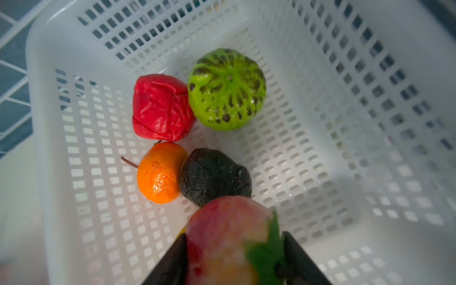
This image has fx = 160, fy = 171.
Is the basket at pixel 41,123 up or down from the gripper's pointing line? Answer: up
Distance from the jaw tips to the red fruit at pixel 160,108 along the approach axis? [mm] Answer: 93 mm
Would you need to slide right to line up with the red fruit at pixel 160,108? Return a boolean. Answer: false
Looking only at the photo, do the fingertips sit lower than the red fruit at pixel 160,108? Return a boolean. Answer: true
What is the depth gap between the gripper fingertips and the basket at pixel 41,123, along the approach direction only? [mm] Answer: 64 mm
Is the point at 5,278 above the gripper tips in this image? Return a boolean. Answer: false
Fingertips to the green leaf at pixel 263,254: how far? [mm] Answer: 28 mm
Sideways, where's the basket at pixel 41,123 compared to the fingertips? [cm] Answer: left by 15.9 cm
